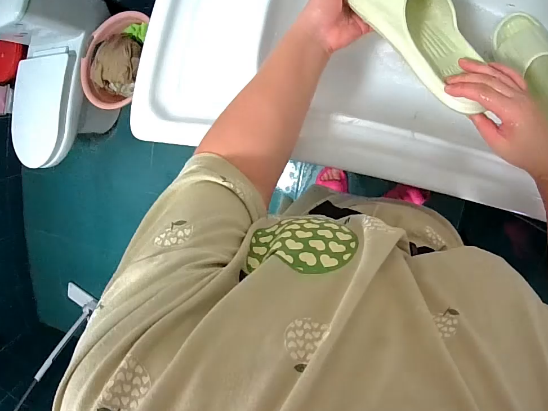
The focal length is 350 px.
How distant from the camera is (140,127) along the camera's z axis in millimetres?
444

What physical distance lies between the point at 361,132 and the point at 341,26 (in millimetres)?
137

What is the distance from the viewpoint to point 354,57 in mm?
507

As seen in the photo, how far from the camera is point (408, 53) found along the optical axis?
336mm

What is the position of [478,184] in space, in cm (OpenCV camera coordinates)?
(24.6, -3.1, 37.1)

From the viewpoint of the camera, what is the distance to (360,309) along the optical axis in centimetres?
19.4

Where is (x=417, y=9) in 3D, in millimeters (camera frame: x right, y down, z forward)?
(167, -256, 364)

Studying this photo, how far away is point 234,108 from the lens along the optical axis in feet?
1.110

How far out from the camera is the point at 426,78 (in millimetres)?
331

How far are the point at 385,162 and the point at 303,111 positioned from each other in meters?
0.116

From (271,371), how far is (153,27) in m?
0.450

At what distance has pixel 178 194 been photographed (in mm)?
279

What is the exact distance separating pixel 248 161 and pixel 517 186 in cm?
32.7

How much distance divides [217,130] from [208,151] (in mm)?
25

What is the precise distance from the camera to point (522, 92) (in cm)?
28.1

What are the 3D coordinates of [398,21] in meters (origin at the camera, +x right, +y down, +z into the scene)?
(0.124, -0.205, 0.323)

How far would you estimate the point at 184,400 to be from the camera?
13.7 centimetres
